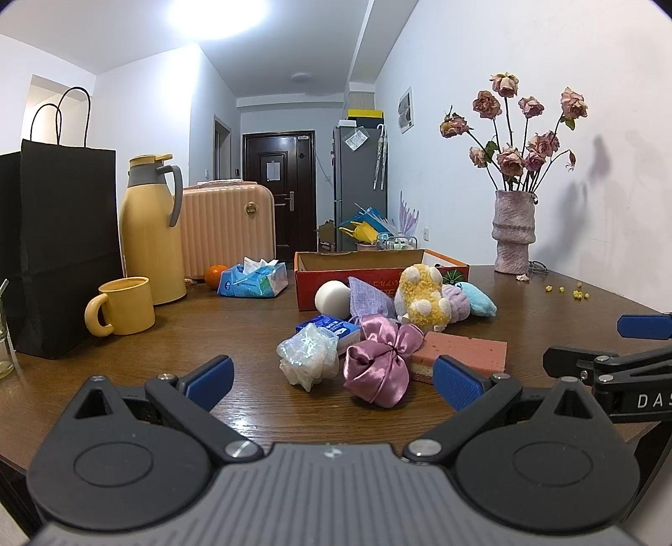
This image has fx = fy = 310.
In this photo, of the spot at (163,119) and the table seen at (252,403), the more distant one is the spot at (163,119).
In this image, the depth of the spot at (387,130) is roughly 3.03 meters.
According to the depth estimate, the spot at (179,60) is 2.32 meters from the camera.
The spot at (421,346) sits 0.33 meters from the camera.
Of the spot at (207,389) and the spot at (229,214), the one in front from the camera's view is the spot at (207,389).
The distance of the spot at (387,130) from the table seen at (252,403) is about 3.30 meters.
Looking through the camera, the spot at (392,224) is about 3.09 meters away.
